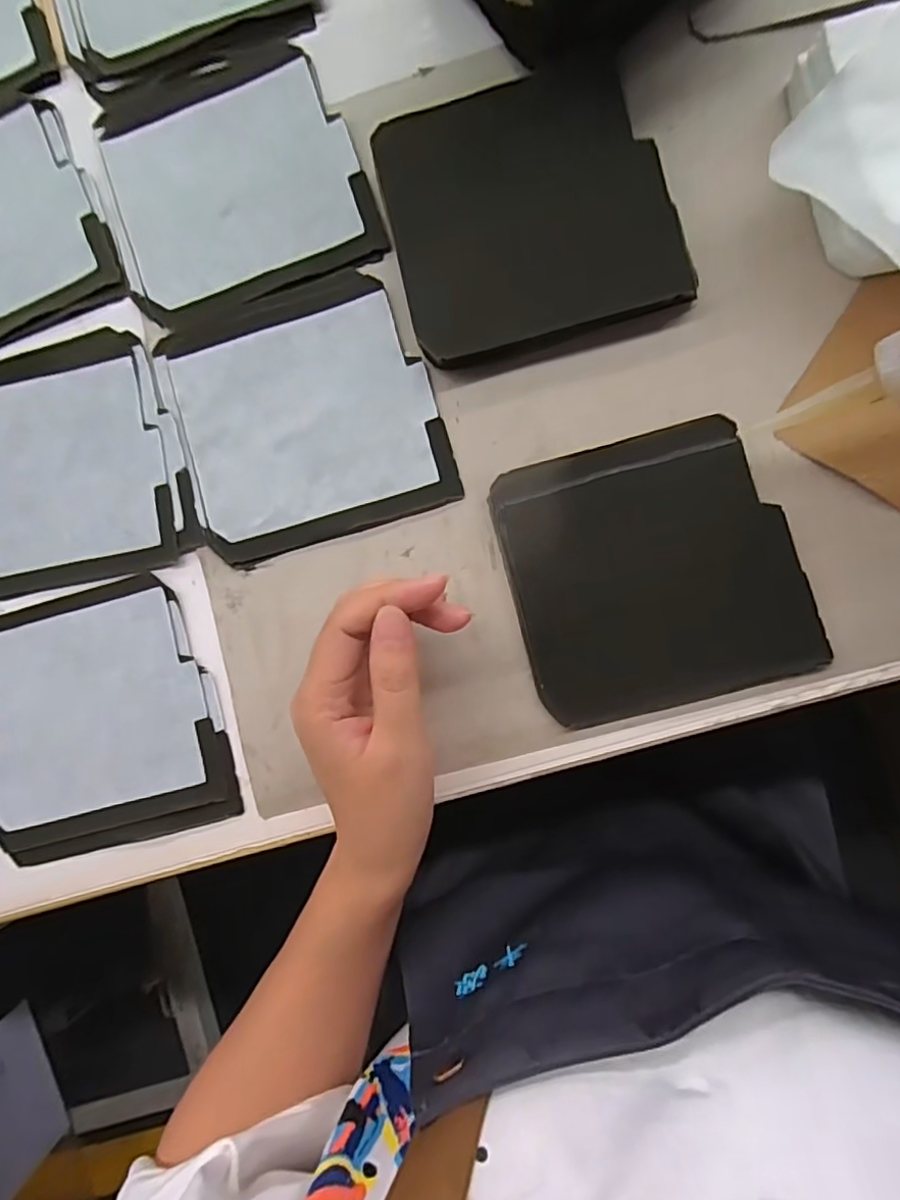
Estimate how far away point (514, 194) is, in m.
0.305
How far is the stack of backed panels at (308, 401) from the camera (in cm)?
33.0
